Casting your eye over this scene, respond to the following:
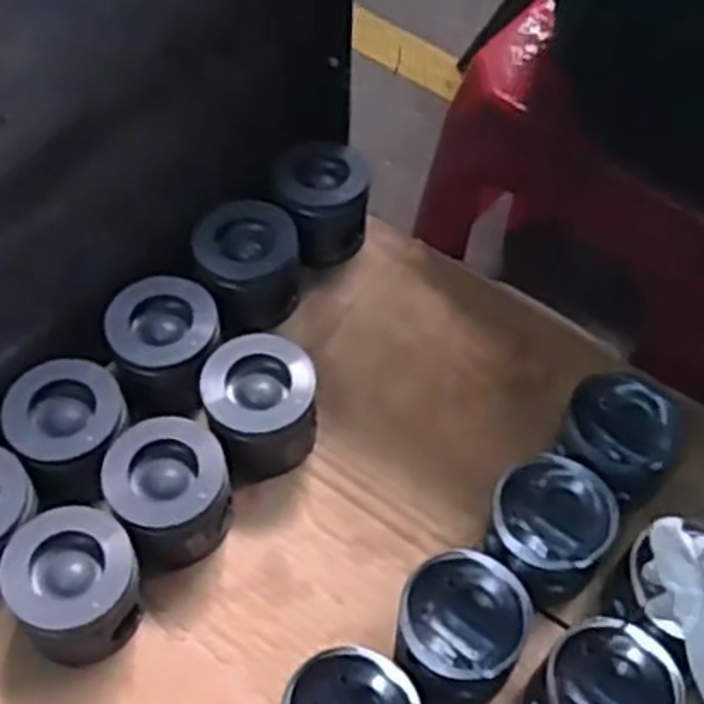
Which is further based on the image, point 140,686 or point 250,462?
point 250,462

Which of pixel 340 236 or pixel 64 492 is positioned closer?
pixel 64 492

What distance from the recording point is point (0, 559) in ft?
2.103

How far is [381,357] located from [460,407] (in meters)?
0.079

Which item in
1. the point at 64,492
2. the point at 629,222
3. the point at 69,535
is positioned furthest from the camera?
the point at 629,222

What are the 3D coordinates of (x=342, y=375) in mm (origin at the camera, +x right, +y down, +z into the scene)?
(-8, 19, 814)

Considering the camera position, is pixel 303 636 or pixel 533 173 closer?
pixel 303 636

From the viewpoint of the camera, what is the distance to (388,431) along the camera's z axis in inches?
30.99

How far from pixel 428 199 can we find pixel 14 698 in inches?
20.65

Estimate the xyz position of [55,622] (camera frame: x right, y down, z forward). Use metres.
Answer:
(-0.190, 0.174, 0.630)

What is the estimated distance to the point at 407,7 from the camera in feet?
3.911

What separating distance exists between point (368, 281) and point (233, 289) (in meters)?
0.136

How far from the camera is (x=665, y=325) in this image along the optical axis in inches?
33.29

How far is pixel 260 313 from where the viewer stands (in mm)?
805

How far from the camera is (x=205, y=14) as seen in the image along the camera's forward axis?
0.663m

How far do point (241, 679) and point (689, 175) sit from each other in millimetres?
501

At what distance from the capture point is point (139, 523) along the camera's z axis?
2.231 feet

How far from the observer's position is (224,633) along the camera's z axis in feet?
2.287

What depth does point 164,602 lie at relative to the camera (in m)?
0.705

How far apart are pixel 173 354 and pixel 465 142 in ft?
0.994

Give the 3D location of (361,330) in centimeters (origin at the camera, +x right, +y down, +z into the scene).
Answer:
(0.8, -1.8, 83.8)

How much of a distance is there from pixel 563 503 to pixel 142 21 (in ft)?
1.423

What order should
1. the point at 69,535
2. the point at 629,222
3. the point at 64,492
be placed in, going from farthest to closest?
the point at 629,222
the point at 64,492
the point at 69,535
